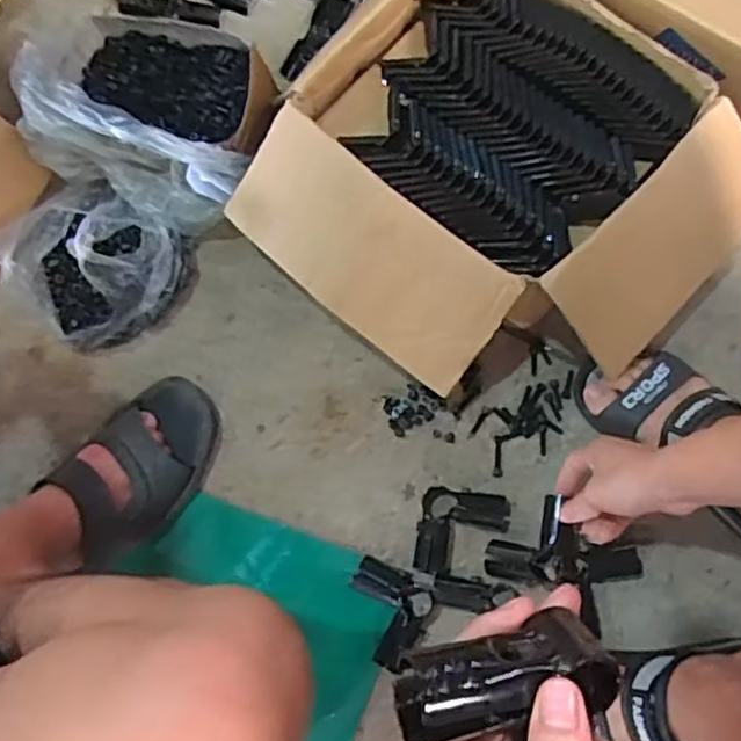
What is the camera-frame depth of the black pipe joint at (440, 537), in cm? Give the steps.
Edges: (417, 523), (510, 523)
Physical size across the line of sight ≈ 8.9 cm
Size in the image = 510 − 417 = 93 px
Focal length ≈ 760 px
Depth = focal length × physical size ÷ size in the image = 760 × 8.9 ÷ 93 = 72.7 cm
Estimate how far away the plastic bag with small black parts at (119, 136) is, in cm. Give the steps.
Edges: (11, 88), (267, 88)
Physical size across the line of sight ≈ 28.1 cm
Size in the image = 267 − 11 = 256 px
Depth = focal length × physical size ÷ size in the image = 760 × 28.1 ÷ 256 = 83.4 cm
